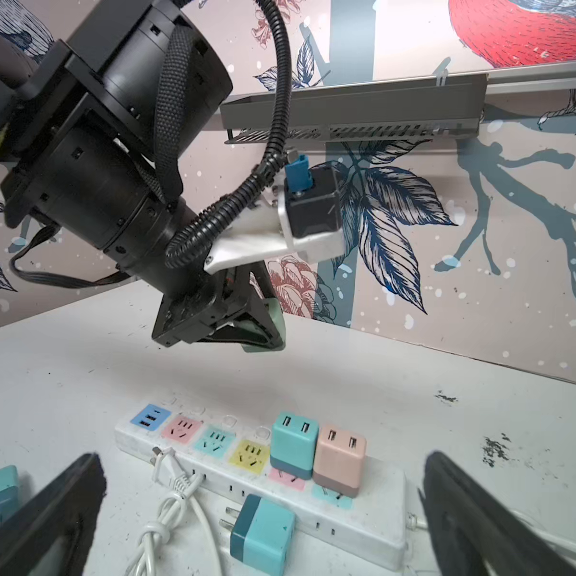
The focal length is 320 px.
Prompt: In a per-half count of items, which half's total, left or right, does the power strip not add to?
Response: right

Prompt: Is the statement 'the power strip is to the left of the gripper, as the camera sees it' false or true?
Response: true

